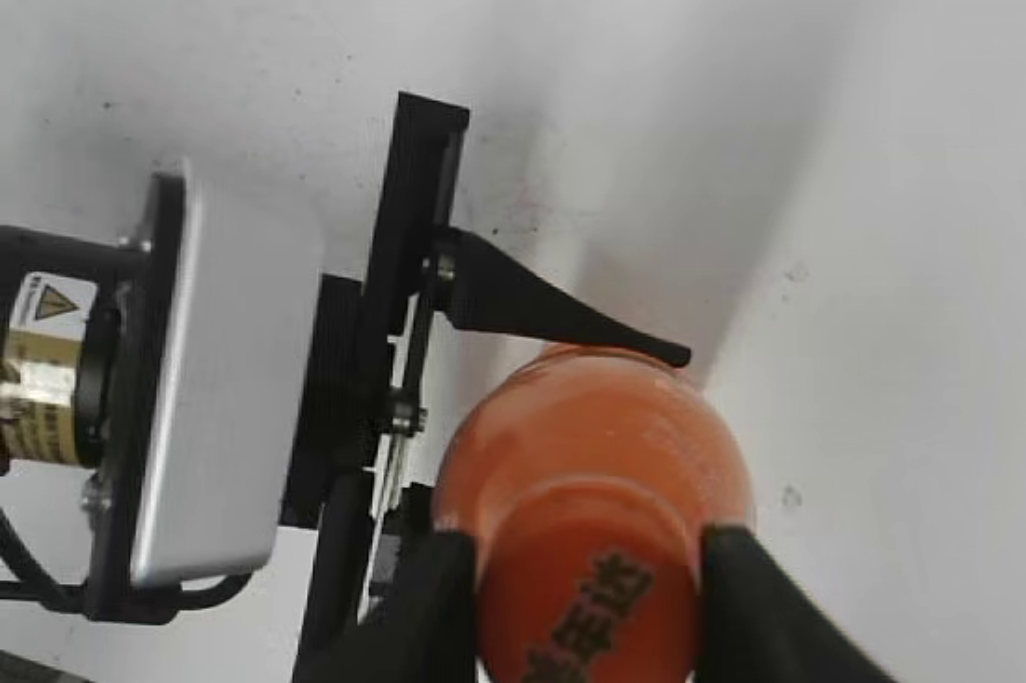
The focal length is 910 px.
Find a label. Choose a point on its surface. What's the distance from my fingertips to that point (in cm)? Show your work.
Where the fingertips would meet: at (591, 604), depth ≈ 12.1 cm
Label: at (51, 308), depth ≈ 19.7 cm
Forward = object depth - fingertip depth = 19.7 - 12.1 = 7.6 cm
Right of the fingertips ≈ -11.6 cm
Down from the fingertips ≈ -4.8 cm
Total distance = √(forward² + right² + down²) = √(7.6² + (-11.6)² + (-4.8)²) = 14.7 cm
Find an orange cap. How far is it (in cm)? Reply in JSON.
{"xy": [589, 603], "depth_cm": 10.8}
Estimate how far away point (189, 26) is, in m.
0.34
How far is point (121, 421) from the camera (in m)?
0.15
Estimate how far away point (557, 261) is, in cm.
34.8
